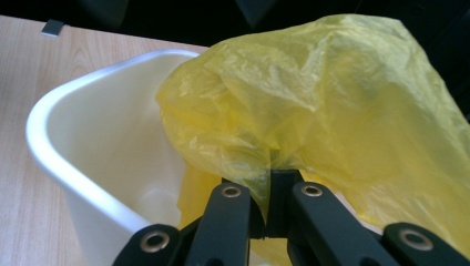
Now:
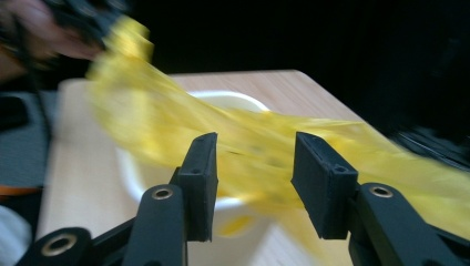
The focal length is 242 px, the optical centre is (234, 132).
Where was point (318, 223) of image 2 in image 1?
on the gripper
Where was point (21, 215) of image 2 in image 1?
out of view
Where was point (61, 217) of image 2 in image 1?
out of view
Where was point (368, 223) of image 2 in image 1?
on the gripper
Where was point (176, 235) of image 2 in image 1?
on the gripper
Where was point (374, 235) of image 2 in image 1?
on the gripper
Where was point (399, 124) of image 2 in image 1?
hidden
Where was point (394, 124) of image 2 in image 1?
hidden
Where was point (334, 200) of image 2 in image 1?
on the gripper
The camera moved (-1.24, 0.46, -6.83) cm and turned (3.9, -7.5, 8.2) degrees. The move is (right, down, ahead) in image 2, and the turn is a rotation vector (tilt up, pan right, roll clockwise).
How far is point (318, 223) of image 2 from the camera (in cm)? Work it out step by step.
Same point in image 1: it moves with the camera, so can't triangulate
Depth by eye ≈ 8.0 cm
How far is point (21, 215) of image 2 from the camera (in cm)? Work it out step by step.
Same point in image 1: out of view, so can't triangulate
Depth by eye ≈ 32.3 cm
